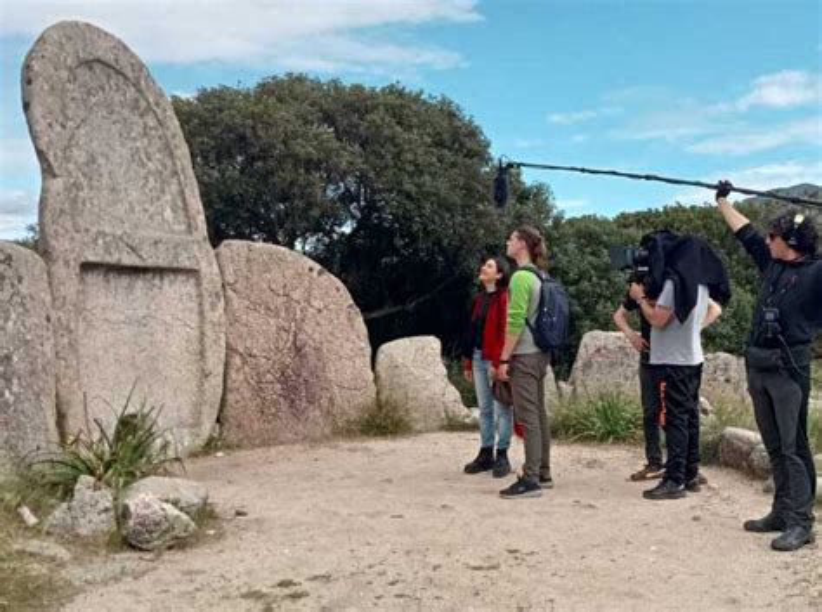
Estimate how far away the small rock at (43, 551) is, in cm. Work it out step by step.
Edge pixels: (17, 543), (71, 558)
Physical span ≈ 29.4 cm
Apparent span = √((71 − 17)² + (558 − 543)²) = 56 px
Focal length ≈ 1040 px
Depth = focal length × physical span ÷ apparent span = 1040 × 29.4 ÷ 56 = 546.0 cm
